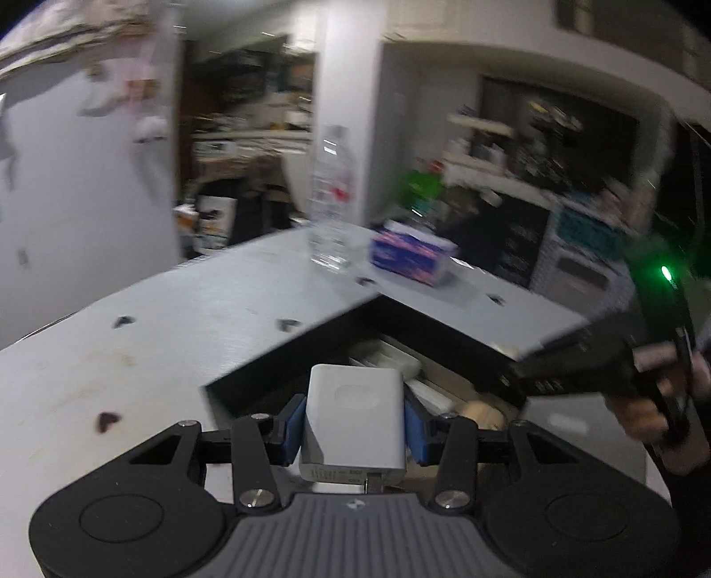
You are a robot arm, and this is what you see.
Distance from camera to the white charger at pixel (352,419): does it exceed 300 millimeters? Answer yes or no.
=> no
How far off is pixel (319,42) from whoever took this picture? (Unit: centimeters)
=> ~145.5 centimeters
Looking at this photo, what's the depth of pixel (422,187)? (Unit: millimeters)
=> ~1844 millimeters
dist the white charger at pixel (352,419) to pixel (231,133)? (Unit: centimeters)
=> ~278.9 centimeters
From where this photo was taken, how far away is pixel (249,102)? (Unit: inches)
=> ~98.8 inches
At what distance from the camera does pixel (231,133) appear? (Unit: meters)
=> ~2.215 meters
